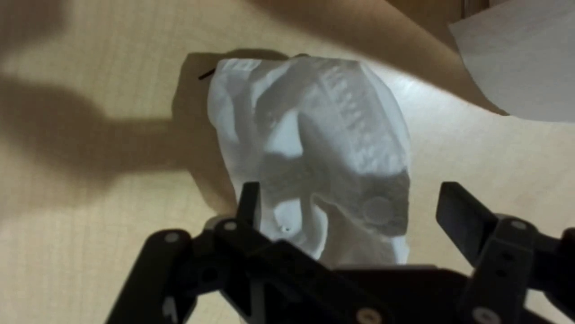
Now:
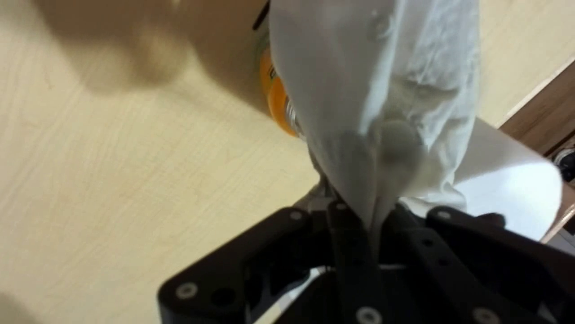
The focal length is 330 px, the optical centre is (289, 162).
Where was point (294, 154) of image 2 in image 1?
[452, 142]
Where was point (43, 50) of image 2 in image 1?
out of view
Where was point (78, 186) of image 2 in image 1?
[53, 308]
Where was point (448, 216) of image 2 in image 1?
on the gripper
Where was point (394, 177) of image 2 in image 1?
moved
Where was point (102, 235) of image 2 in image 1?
out of view
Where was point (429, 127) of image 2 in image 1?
moved
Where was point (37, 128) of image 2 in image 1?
out of view
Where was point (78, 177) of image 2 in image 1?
[49, 290]
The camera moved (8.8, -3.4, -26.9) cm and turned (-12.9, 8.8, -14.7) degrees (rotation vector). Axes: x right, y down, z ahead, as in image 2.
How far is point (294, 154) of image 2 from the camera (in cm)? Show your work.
Match in image 1: (452, 142)
Lens distortion: small
With the camera's turn undone = (452, 142) rotated by (12.9, -8.8, 14.7) degrees = (405, 104)
Parallax in x = 405 - 294 = 111 px
Pixels from centre = 405 - 289 = 116 px
Depth = (focal length · move right - pixels from centre · move ahead) / parallax = (330 · 8.8 - 116 · (-26.9)) / 111 = (2904 - (-3120.4)) / 111 = 6024.4 / 111 = 54.3 cm
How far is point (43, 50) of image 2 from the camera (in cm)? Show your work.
Match in image 1: out of view, so can't triangulate
Depth by eye ≈ 39.1 cm
